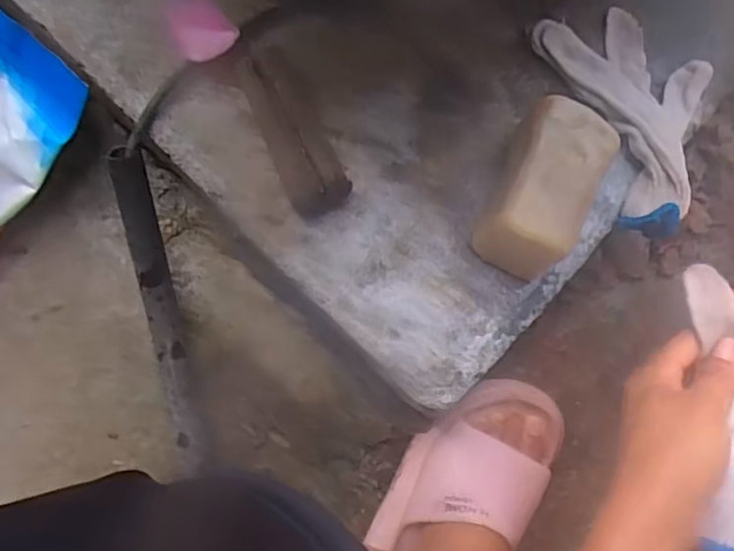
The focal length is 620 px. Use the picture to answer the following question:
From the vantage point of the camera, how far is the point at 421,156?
47.0 centimetres

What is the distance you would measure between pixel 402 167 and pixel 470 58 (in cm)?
10.6

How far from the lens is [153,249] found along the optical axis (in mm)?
498

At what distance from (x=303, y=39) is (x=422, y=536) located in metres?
0.392

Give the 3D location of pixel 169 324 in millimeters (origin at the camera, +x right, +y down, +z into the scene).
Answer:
(-165, 41, 521)

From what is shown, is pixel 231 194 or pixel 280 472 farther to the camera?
pixel 280 472

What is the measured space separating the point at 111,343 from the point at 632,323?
1.524ft

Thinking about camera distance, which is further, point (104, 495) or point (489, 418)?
point (489, 418)

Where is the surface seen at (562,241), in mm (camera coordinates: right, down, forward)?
(120, -21, 378)

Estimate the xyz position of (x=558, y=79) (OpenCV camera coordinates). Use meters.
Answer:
(0.149, -0.152, 0.479)

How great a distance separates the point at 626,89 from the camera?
0.457 meters

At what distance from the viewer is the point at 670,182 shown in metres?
0.443

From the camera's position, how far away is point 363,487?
545 mm

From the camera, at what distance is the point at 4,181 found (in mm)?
543

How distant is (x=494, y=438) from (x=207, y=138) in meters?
0.321

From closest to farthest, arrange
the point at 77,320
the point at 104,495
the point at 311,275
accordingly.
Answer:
the point at 104,495, the point at 311,275, the point at 77,320

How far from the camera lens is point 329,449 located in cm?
53.8

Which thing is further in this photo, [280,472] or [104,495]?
[280,472]

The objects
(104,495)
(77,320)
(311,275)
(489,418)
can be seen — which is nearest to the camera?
(104,495)

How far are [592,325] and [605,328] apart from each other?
12 millimetres

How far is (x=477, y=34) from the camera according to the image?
19.17 inches

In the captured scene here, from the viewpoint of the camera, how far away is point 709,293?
0.339 m

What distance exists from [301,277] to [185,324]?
0.491 feet
